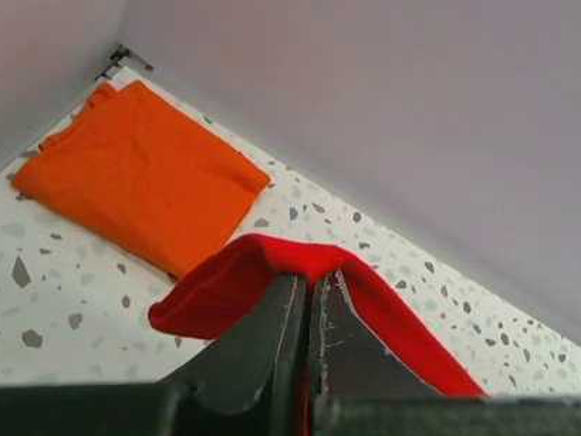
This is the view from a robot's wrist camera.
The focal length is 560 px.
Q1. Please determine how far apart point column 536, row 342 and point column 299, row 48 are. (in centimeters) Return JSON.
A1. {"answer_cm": 54.3}

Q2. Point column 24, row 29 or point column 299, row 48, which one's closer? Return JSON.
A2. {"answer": "point column 24, row 29"}

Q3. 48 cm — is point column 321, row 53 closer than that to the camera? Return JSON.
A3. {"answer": false}

